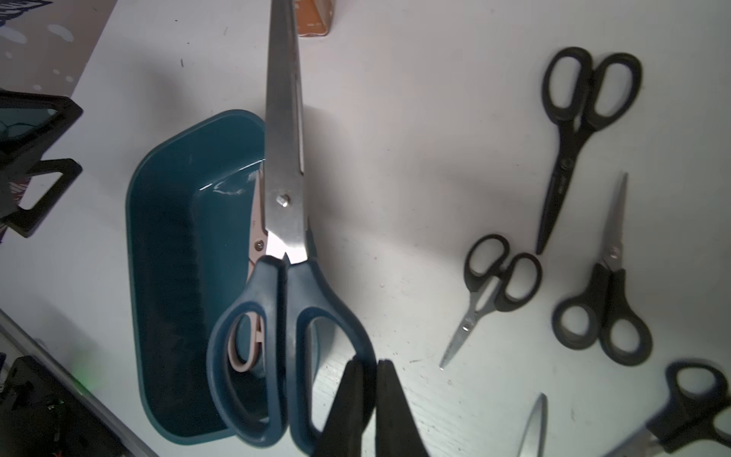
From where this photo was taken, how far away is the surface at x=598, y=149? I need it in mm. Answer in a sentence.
The surface at x=598, y=149 lies at roughly 218 mm from the camera.
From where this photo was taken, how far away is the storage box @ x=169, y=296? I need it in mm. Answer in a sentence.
The storage box @ x=169, y=296 lies at roughly 253 mm from the camera.
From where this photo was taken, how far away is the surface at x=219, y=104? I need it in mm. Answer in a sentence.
The surface at x=219, y=104 lies at roughly 318 mm from the camera.
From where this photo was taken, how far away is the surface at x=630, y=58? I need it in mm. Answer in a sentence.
The surface at x=630, y=58 lies at roughly 217 mm from the camera.
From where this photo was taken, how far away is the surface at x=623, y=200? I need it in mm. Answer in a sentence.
The surface at x=623, y=200 lies at roughly 208 mm from the camera.
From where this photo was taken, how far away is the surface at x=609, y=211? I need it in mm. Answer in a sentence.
The surface at x=609, y=211 lies at roughly 209 mm from the camera.
